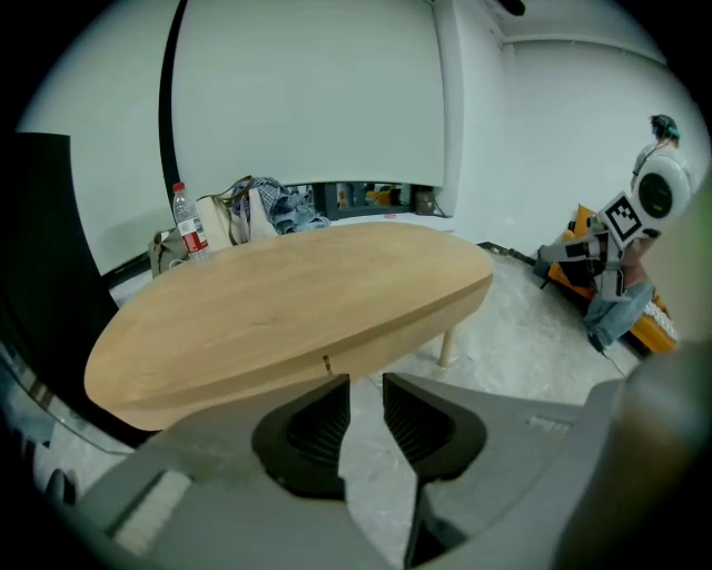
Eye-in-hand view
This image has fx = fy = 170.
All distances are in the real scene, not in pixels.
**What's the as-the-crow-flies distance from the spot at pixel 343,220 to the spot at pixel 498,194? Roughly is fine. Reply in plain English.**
The spot at pixel 343,220 and the spot at pixel 498,194 sit about 178 centimeters from each other.

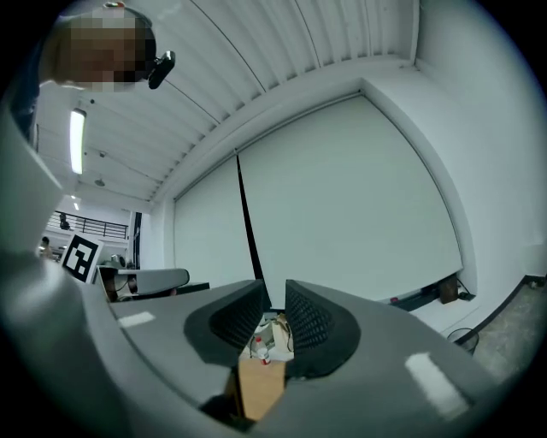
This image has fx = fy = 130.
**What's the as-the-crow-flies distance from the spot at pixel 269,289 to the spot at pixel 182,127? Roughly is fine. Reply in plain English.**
The spot at pixel 269,289 and the spot at pixel 182,127 sit about 224 centimeters from each other.

